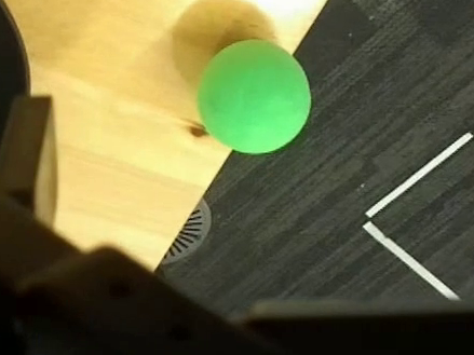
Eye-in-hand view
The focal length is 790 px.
Q: Determine whether the green ball at 253,92 is wider than 4 inches. (Y/N)
A: N
